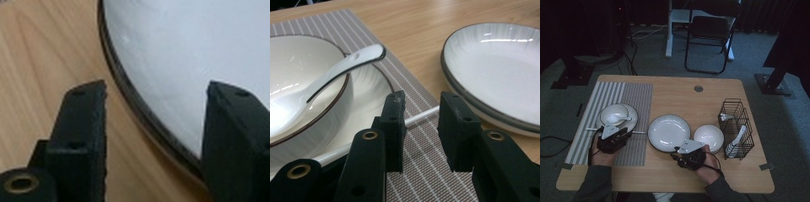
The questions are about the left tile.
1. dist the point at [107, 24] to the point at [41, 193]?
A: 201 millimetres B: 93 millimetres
B
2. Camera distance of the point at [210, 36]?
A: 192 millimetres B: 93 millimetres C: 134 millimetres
A
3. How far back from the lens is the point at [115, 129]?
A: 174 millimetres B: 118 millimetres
A
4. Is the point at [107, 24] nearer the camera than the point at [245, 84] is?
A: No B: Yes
B
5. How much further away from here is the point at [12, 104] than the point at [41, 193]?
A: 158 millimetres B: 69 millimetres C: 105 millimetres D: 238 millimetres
C
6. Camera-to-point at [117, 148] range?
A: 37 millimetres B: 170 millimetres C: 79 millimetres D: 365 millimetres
B
